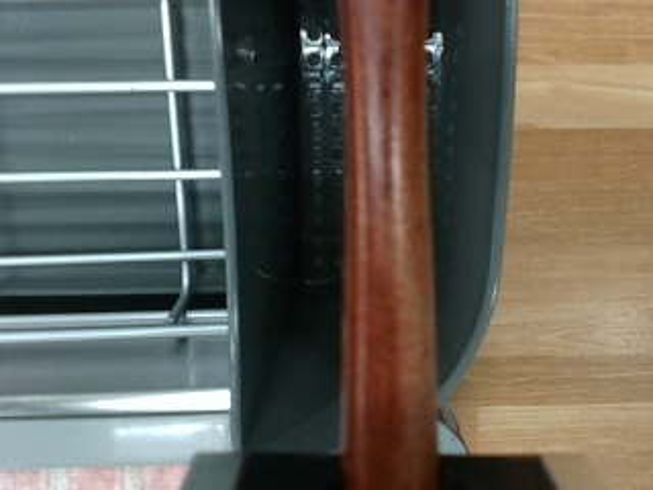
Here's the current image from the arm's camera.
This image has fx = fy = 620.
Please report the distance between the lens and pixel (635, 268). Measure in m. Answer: 0.291
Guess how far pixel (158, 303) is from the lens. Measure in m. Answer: 0.233
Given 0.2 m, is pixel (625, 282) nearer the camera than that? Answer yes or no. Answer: No
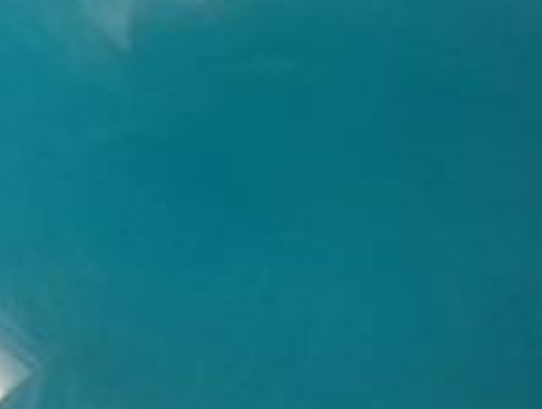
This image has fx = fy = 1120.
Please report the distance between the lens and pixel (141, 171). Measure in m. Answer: 0.084
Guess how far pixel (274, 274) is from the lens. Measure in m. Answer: 0.082
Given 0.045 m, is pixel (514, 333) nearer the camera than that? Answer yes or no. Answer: No
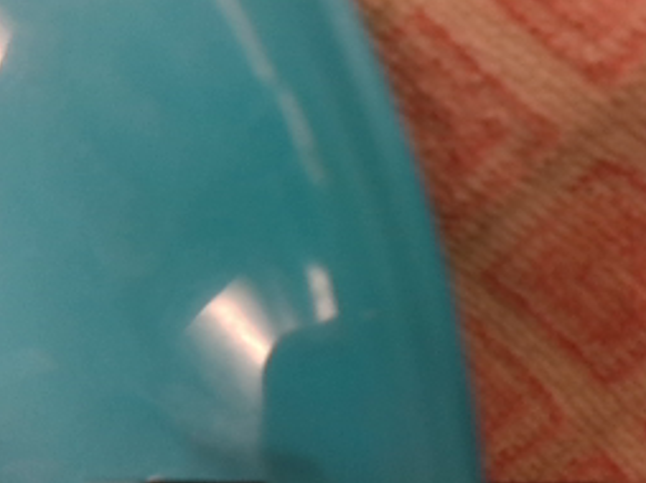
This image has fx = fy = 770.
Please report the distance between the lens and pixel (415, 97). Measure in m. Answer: 0.074
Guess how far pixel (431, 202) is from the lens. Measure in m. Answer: 0.076
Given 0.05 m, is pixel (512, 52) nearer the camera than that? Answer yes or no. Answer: No
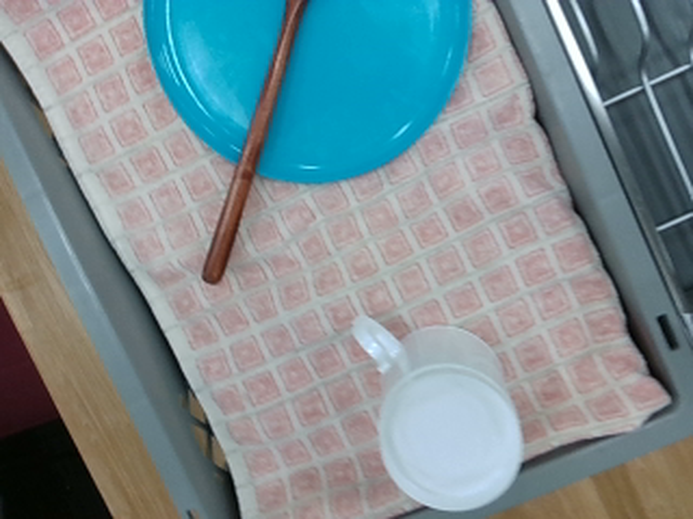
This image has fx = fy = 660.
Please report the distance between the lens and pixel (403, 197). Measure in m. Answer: 0.375
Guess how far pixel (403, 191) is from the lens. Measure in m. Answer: 0.374
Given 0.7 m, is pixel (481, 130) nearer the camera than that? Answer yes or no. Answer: Yes
